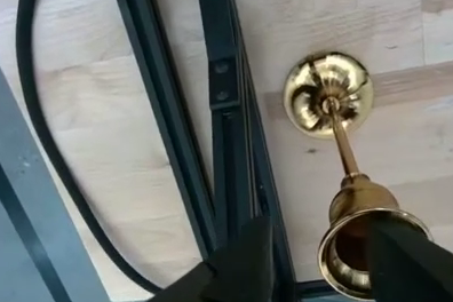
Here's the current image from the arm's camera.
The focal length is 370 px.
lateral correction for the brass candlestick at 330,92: 0.03 m right
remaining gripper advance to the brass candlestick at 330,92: 0.18 m
